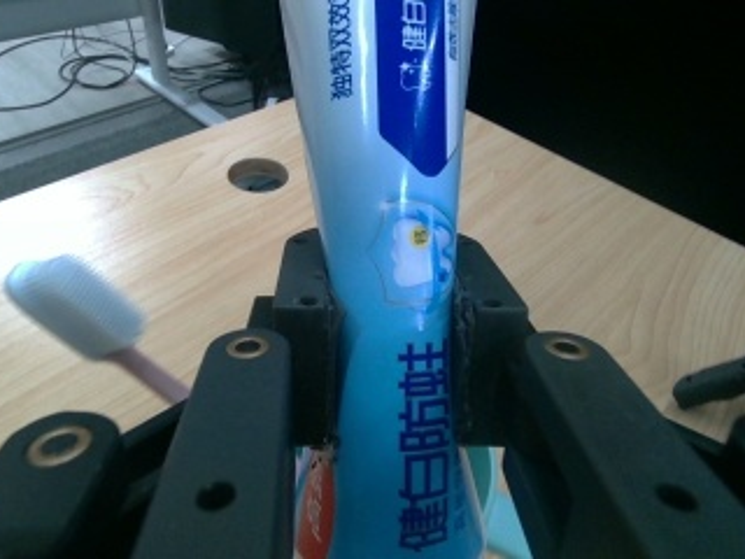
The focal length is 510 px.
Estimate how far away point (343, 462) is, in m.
0.087
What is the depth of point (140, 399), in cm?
26.0
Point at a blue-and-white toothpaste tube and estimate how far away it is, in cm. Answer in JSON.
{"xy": [389, 245], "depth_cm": 8.5}
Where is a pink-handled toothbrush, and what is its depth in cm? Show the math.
Pixel: (80, 308)
Opposite edges: (82, 355), (125, 297)
Size in the image = sqrt((125 - 82)**2 + (355 - 297)**2) = 72 px
Physical size ~ 1.6 cm
Depth = focal length * physical size / size in the image = 510 * 1.6 / 72 = 11.3 cm
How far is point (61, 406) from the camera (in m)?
0.252
